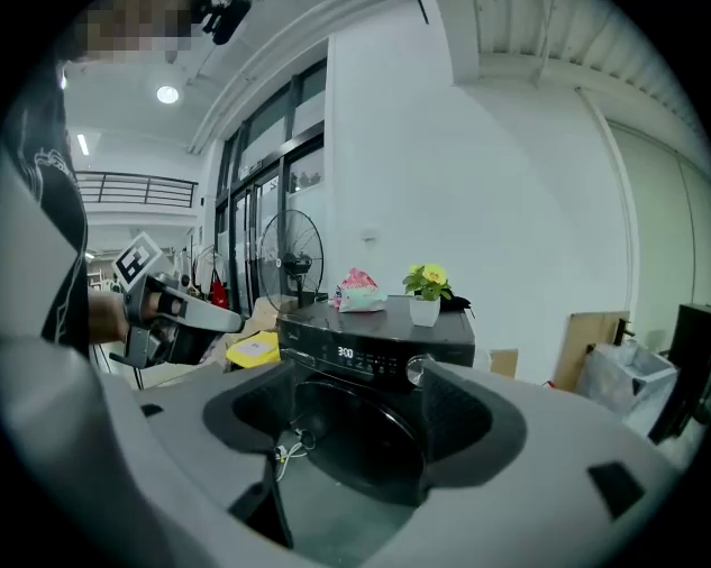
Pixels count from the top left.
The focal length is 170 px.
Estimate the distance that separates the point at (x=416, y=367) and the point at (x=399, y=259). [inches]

About 34.6 in.

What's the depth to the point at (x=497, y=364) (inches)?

Depth: 31.4 in.

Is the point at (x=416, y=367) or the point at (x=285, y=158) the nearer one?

The point at (x=416, y=367), it seems.

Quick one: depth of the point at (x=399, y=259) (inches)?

Its depth is about 43.7 in.

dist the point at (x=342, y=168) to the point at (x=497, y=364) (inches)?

approx 70.0 in

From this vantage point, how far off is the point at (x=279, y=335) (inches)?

I'd estimate 21.9 in.

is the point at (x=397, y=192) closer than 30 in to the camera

Nope.

